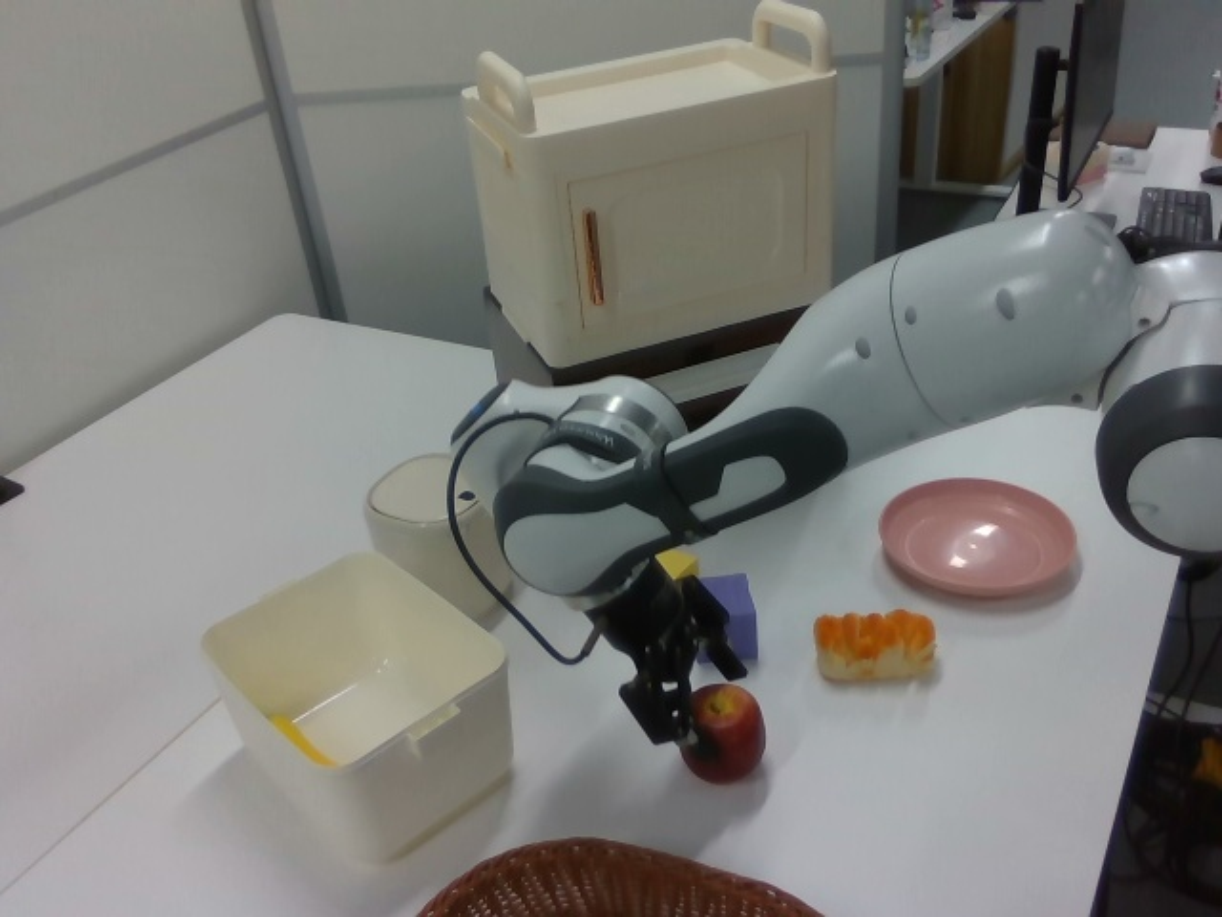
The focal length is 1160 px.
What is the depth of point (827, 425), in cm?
66.9
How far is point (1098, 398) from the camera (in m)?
0.668
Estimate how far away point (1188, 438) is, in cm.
55.2
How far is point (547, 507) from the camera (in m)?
0.749
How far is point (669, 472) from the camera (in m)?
0.706
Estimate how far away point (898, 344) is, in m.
0.651
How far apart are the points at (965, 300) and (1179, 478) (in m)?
0.142
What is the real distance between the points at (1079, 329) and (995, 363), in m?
0.045
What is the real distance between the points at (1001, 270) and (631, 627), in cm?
42.8
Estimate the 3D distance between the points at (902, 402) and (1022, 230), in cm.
11.2
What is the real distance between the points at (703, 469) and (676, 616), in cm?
26.4
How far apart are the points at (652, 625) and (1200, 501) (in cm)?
45.6
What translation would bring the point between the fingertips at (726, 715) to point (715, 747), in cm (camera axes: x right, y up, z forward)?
-1.4, -1.7, -4.4
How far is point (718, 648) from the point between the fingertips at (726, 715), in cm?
5.7
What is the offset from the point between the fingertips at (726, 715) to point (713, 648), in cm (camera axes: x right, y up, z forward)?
-1.0, 5.4, 2.1
